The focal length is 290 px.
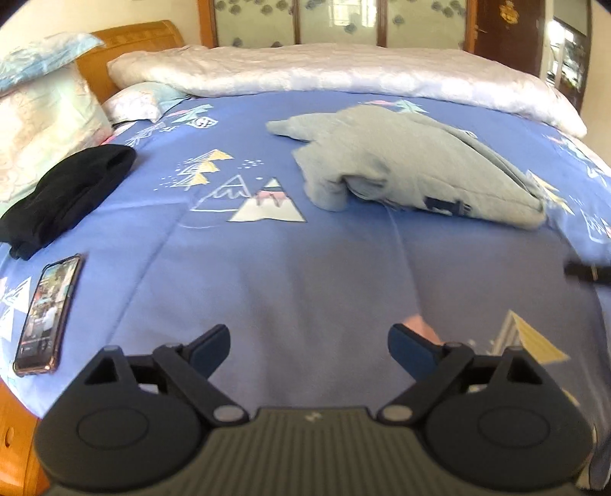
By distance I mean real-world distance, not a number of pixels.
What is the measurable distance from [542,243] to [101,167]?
0.675 metres

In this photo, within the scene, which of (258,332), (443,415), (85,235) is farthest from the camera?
(85,235)

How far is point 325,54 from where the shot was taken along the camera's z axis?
0.946m

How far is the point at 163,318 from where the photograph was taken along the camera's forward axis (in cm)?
21.2

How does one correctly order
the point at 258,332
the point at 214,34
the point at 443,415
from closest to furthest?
1. the point at 443,415
2. the point at 258,332
3. the point at 214,34

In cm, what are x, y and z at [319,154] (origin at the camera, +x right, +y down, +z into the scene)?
(0.8, -11.6, 29.2)

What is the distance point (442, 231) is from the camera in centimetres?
27.5

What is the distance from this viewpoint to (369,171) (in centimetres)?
26.5

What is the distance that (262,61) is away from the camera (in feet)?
3.107

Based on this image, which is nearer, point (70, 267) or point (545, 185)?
point (70, 267)

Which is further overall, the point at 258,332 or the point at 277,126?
the point at 277,126

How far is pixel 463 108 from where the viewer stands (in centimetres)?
64.5

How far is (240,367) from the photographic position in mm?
182

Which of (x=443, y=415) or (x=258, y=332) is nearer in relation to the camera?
(x=443, y=415)

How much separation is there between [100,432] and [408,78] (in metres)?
0.911

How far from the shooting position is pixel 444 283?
0.742 ft

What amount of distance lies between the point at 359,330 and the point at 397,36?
2.129 m

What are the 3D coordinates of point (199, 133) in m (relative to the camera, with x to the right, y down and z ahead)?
(-0.241, -0.272, 0.526)

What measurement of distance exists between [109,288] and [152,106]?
0.706m

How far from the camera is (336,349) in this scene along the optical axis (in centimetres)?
19.0

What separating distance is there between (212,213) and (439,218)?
0.852 feet

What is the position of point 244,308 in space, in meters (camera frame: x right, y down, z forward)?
(-0.054, 0.037, 0.218)

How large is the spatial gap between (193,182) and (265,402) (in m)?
0.325
